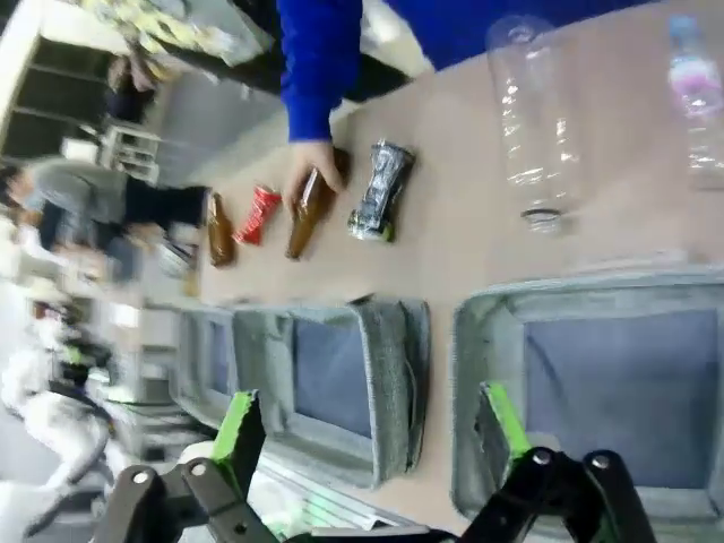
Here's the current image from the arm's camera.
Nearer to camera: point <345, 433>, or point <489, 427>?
Point <489, 427>.
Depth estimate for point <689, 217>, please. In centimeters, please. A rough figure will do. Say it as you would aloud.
Twenty-eight centimetres.
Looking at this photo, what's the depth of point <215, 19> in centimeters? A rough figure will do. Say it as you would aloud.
Eighty-three centimetres.
